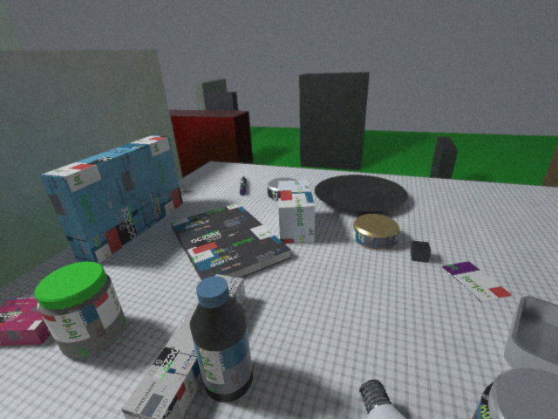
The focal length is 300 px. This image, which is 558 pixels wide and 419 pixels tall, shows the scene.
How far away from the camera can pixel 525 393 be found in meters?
0.222

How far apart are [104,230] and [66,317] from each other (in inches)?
9.71

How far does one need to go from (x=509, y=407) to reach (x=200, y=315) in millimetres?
252

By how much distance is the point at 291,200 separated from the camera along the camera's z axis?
0.585m

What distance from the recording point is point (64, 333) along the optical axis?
0.359 m

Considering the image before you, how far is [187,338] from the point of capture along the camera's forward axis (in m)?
0.360

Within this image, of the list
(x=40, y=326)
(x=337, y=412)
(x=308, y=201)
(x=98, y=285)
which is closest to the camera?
(x=337, y=412)

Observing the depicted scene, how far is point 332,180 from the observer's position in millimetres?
835

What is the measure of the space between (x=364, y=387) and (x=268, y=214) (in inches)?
17.75

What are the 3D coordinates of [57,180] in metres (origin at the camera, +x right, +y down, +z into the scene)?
(-0.354, -0.047, 0.488)

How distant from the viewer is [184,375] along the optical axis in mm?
318

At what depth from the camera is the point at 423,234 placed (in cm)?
60.6

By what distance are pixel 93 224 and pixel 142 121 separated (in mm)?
520

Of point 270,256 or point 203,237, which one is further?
point 203,237

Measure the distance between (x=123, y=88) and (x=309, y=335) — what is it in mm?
850

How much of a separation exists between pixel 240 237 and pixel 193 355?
274 mm

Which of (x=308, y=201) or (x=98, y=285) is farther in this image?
(x=308, y=201)

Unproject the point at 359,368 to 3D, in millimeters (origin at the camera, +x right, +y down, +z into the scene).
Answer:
(95, 187, 358)

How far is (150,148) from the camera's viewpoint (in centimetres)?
65.1

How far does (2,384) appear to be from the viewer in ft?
1.181

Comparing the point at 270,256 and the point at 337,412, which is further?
the point at 270,256

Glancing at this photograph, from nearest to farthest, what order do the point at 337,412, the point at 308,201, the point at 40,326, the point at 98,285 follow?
the point at 337,412 → the point at 98,285 → the point at 40,326 → the point at 308,201

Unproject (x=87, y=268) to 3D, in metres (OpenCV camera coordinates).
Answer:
(-0.245, 0.075, 0.390)
